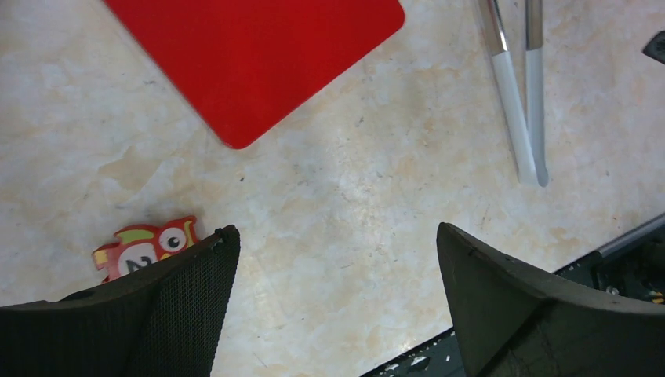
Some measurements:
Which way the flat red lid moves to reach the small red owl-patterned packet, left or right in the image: left.
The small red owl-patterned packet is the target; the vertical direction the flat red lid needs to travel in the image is down.
